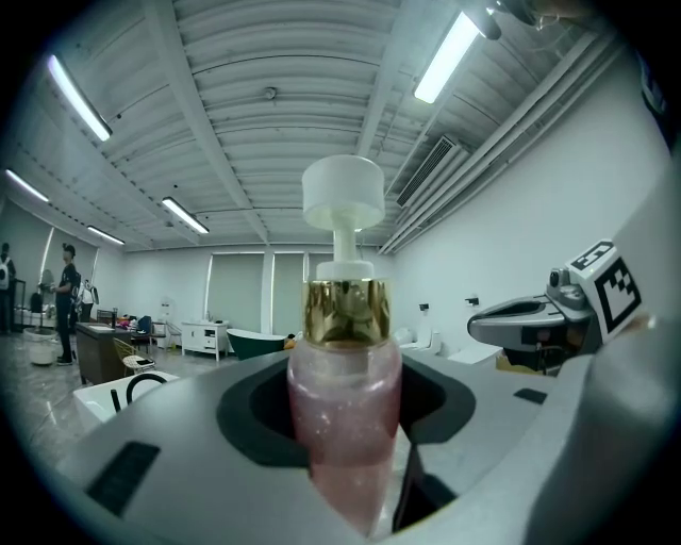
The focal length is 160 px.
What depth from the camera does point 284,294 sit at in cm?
370.4

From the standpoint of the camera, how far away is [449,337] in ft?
7.231

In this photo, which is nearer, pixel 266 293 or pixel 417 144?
pixel 417 144

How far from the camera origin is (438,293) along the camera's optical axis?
2.548 meters

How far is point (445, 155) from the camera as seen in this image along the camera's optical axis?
53.28 inches

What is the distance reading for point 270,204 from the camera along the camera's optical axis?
8.414 ft

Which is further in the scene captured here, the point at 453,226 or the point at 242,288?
the point at 242,288

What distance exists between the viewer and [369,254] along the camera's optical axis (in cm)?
416.7

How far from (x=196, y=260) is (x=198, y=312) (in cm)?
135.2

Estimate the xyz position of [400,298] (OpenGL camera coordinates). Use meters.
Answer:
(1.445, -0.714, -3.866)

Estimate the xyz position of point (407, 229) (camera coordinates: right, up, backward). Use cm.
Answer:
(124.7, 79.9, -295.8)

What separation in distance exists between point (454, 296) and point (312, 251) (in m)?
3.246

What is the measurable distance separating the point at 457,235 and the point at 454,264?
0.448 metres

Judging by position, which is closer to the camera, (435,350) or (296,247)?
(435,350)

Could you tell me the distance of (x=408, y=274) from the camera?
355.4 cm

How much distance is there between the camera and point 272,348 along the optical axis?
9.053ft

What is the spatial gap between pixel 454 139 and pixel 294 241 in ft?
11.491

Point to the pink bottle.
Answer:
[343,410]
